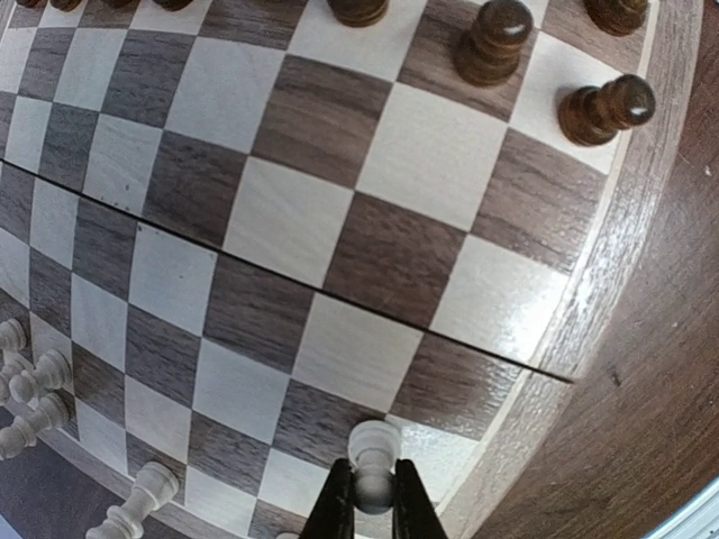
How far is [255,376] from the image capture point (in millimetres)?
109

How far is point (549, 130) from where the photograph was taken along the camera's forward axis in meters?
0.08

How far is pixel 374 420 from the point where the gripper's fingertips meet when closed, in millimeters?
19

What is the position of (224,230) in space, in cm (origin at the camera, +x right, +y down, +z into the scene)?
(-4.1, -1.4, 10.0)

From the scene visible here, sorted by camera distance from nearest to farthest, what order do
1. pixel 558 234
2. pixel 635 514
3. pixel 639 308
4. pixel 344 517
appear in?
1. pixel 344 517
2. pixel 558 234
3. pixel 639 308
4. pixel 635 514

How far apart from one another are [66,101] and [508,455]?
0.640 ft

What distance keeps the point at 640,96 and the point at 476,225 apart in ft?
0.17

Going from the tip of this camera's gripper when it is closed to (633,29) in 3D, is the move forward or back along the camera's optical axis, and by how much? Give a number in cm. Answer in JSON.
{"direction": "back", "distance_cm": 2.3}

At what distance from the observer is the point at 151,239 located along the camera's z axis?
0.10 meters

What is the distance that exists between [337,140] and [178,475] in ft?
0.46

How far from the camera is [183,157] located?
96mm

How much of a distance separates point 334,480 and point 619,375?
0.375 feet

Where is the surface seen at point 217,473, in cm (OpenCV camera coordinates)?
(-5.8, 7.3, 12.3)

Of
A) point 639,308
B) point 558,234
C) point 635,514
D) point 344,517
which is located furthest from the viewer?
point 635,514

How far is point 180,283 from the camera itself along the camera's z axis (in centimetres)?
10.5

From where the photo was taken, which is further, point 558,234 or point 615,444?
point 615,444

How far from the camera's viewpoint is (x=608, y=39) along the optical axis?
76 millimetres

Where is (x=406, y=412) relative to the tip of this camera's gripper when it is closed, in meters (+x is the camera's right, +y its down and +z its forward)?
(0.009, -0.014, 0.013)

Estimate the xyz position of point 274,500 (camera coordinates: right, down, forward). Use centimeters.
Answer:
(-3.6, 8.2, 12.3)

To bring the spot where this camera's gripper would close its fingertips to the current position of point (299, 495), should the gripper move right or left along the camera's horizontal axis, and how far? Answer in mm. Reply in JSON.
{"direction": "left", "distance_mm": 27}

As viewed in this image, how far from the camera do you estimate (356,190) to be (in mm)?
93

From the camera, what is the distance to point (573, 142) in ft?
0.27

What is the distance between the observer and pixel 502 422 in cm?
10.4

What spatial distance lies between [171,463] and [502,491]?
12.6 centimetres

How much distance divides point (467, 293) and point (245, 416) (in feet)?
0.26

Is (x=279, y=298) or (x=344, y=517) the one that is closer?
(x=344, y=517)
